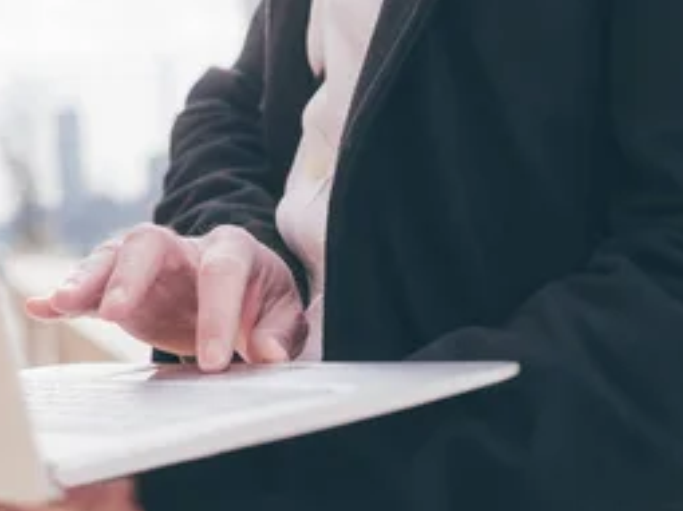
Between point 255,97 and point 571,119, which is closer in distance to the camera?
point 571,119

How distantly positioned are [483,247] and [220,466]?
197 millimetres

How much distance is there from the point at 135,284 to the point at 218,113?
0.34 meters

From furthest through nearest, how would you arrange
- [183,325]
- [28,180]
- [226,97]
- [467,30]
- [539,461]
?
[28,180], [226,97], [183,325], [467,30], [539,461]

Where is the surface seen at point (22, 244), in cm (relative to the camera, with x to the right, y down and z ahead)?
(-414, -13, 1637)

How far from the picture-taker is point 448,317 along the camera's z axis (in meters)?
0.71

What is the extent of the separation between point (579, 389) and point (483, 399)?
0.04m

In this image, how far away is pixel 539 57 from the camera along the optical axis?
674mm

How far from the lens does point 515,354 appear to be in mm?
601

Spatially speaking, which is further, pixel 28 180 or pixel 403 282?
pixel 28 180

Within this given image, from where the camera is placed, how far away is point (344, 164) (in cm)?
71

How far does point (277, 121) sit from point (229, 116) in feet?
0.43

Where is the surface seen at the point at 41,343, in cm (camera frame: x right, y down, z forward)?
(-141, 42, 597)

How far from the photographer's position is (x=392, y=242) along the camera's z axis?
2.32ft

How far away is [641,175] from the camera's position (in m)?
0.65

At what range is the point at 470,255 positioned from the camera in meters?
0.70

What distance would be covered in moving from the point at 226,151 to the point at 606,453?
1.90ft

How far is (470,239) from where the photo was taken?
69 cm

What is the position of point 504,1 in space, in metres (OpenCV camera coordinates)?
(0.08, -0.13, 0.68)

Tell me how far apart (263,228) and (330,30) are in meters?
0.17

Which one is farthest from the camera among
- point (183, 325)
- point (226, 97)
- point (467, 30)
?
point (226, 97)

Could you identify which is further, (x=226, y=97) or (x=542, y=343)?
(x=226, y=97)

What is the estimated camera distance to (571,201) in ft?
2.26
